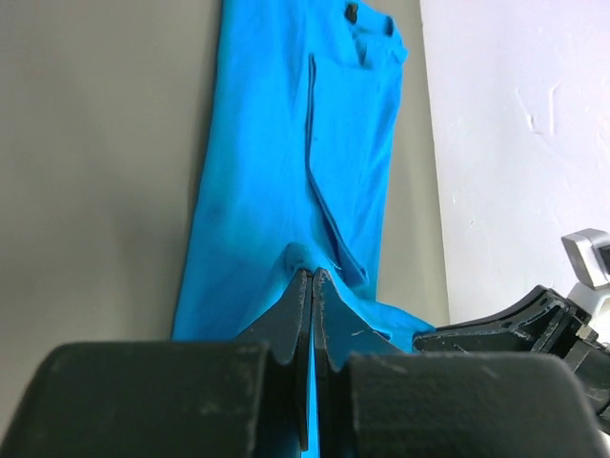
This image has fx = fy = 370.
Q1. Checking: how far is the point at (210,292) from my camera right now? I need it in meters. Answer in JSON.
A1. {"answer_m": 0.194}

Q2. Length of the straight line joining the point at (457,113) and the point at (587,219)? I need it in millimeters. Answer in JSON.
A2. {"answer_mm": 228}

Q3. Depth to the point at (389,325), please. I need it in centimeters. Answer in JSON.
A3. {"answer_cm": 31.7}

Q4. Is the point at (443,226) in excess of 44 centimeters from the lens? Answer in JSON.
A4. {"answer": true}

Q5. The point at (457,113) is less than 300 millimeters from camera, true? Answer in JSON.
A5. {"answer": false}

